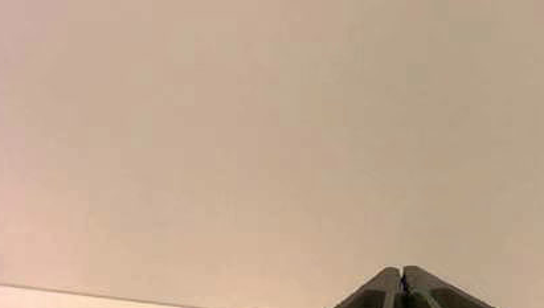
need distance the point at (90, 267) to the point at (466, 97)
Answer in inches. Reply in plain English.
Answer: The real-world distance between the point at (90, 267) and the point at (466, 97) is approximately 19.3 inches.
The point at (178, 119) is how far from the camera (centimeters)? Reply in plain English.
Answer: The distance between the lens and the point at (178, 119) is 61.8 centimeters.
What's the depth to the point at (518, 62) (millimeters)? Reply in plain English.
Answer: Along the camera's viewing axis, the point at (518, 62) is 526 millimeters out.
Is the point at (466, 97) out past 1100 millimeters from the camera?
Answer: no
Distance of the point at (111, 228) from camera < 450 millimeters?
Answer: no
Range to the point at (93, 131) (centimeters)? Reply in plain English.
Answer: The camera sees the point at (93, 131) at a depth of 64.6 centimeters.
